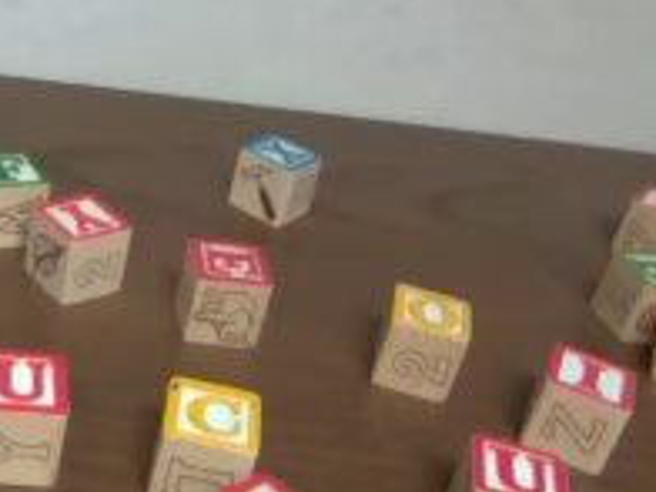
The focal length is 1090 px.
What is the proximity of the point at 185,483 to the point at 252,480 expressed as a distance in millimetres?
28

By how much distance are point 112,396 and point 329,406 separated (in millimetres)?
83

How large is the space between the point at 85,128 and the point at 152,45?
8.2 cm

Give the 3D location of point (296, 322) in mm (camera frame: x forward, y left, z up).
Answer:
(456, 15, -32)

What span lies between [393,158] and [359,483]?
0.921ft

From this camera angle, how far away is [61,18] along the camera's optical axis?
1.950 feet

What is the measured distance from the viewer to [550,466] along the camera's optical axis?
370 millimetres

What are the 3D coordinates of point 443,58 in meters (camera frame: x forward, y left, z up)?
(0.671, -0.064, 0.111)

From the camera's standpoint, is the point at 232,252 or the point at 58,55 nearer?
the point at 232,252

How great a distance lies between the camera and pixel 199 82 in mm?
638

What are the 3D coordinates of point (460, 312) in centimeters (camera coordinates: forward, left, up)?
(43.7, -4.8, -2.6)

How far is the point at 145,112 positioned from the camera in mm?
601

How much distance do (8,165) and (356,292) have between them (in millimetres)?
161

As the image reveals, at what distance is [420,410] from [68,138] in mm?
237

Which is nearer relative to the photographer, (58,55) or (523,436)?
(523,436)

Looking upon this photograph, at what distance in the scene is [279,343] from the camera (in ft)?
1.444

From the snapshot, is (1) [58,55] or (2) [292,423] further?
(1) [58,55]

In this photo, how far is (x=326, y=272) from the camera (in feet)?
1.633

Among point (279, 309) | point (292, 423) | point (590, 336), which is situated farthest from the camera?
point (590, 336)

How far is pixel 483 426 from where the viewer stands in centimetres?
43.1

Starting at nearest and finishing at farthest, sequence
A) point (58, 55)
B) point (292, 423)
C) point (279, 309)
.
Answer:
point (292, 423)
point (279, 309)
point (58, 55)

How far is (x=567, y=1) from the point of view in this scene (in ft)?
2.211

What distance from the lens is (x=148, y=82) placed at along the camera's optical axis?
24.77 inches
